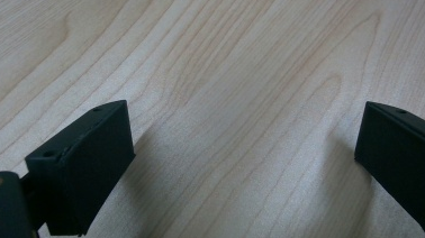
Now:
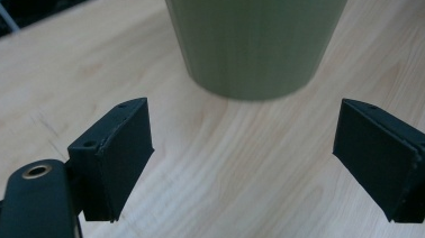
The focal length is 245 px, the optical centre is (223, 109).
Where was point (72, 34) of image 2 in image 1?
out of view
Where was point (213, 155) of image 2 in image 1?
[152, 33]
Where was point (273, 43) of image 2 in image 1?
out of view
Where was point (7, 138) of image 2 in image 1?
out of view
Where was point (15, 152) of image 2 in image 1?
out of view
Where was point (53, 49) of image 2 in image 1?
out of view
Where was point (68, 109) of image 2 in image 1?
out of view
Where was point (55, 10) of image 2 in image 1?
out of view
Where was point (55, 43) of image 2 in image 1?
out of view
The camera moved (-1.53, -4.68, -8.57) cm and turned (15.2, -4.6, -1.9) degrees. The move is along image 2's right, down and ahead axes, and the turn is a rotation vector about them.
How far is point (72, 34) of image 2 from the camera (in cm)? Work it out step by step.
Match in image 1: out of view, so can't triangulate
Estimated depth ≈ 36.6 cm
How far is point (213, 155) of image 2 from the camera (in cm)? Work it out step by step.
Match in image 1: (152, 33)
Lens distortion: small
With the camera's turn undone = (152, 33) rotated by (-15.2, 4.6, 1.9) degrees = (177, 99)
Parallax in y = 99 − 155 = -56 px
Pixels from centre = 99 − 109 = -10 px
Depth = (focal length × move down − pixels from centre × move ahead) ÷ parallax = (245 × (-4.68) − (-10) × (-8.57)) ÷ (-56) = (-1146.6 − 85.7) ÷ (-56) = -1232.3 ÷ (-56) = 22.0 cm
